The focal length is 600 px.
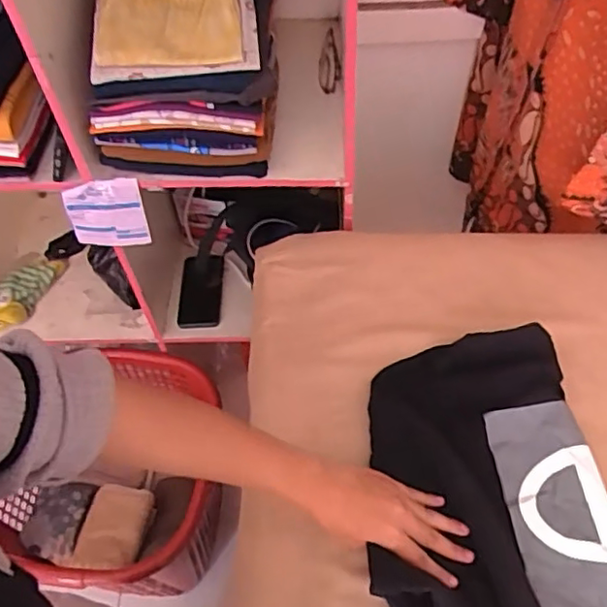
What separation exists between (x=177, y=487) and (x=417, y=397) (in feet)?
2.405

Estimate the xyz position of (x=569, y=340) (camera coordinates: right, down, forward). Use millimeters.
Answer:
(299, 42, 676)

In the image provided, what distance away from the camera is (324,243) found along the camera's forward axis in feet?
2.587

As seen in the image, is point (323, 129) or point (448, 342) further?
point (323, 129)

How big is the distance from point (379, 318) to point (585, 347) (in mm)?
230

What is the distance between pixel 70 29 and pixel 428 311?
594 mm

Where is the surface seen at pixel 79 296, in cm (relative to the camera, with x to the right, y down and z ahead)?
(-44.6, -1.5, 119.7)

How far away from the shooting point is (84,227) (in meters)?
0.842

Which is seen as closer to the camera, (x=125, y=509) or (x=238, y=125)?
(x=238, y=125)

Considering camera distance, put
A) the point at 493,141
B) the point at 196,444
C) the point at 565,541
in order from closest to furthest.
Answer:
the point at 196,444 → the point at 565,541 → the point at 493,141

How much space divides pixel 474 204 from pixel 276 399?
2.009ft

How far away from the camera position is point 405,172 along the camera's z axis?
1.328 metres

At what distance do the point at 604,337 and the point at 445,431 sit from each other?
22.4cm

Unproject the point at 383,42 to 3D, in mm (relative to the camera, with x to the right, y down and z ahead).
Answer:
(140, -457, 1037)

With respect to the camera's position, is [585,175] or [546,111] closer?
[585,175]

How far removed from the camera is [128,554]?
105.7 centimetres

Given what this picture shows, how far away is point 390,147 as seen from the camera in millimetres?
1289

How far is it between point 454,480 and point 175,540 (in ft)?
1.756

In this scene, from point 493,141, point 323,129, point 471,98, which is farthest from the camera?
point 471,98

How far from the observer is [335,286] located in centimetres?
74.2

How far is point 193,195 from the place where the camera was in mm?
1146

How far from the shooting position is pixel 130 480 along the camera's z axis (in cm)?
120.9

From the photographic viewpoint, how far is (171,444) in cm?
46.0
